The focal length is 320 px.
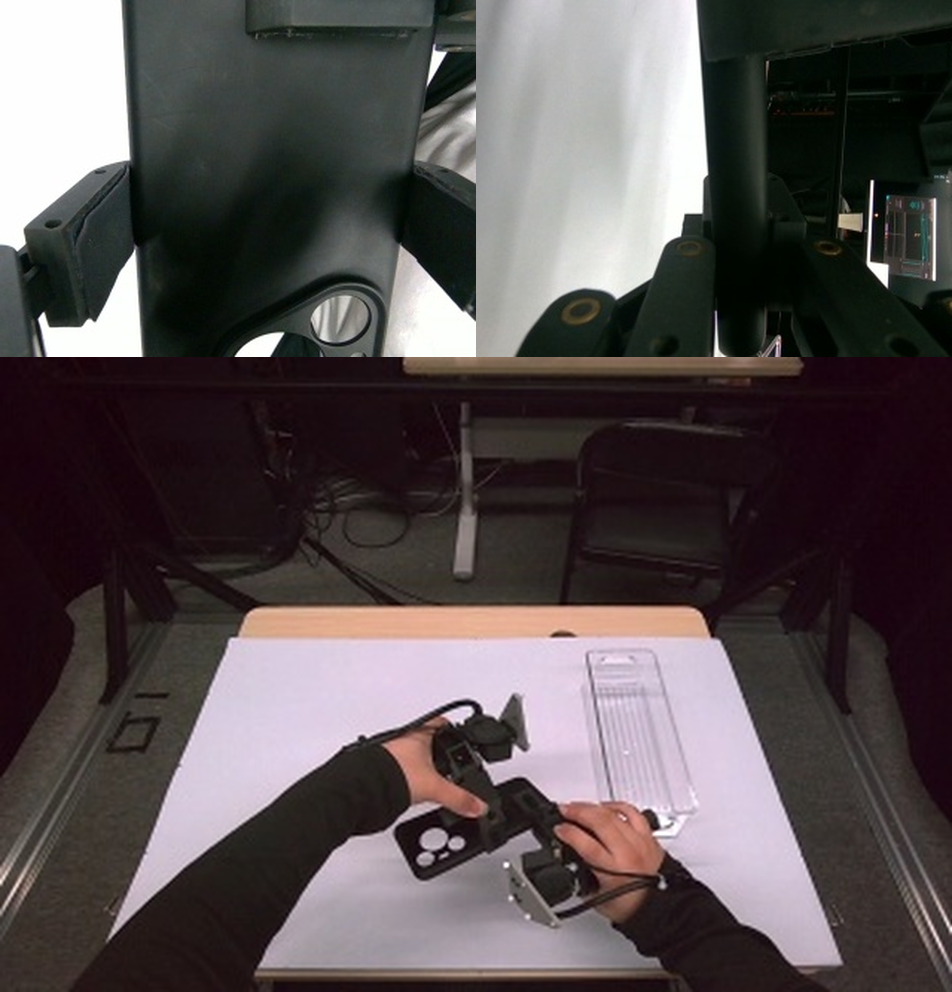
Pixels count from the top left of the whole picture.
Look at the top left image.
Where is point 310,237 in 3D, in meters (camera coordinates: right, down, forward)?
(0.019, 0.016, 0.085)

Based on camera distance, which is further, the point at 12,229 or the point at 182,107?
the point at 12,229

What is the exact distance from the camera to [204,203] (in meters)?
0.082

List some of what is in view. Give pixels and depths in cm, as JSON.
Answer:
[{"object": "case", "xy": [265, 170], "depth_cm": 8.0}]

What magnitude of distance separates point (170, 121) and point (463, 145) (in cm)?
26.4

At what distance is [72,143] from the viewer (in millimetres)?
168

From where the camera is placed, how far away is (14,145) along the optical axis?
160 millimetres

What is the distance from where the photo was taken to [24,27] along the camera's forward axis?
0.148 m

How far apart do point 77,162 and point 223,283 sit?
0.397 ft

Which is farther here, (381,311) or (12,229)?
(12,229)

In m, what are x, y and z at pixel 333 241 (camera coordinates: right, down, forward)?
(0.026, 0.017, 0.086)

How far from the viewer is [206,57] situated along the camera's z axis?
74 mm

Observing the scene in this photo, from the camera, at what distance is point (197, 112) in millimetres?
77

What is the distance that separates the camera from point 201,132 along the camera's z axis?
78 millimetres

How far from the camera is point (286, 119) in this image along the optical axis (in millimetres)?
77

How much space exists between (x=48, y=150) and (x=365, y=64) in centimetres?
15.6

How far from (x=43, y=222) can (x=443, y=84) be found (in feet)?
1.162
